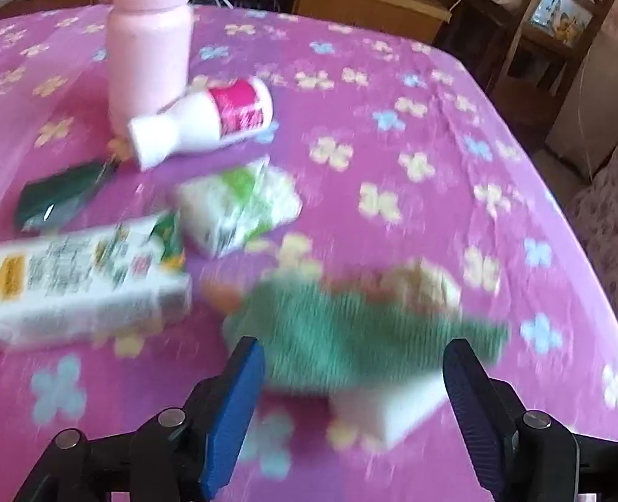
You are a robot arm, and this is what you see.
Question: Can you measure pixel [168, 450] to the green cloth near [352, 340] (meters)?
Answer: 0.091 meters

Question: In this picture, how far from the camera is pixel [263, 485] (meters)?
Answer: 0.155 meters

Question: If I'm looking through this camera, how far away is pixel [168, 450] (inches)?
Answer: 2.7 inches

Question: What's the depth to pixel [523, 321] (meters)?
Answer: 0.249 meters

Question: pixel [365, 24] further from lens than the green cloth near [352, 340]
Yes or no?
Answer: yes

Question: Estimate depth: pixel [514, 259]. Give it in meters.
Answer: 0.289 meters

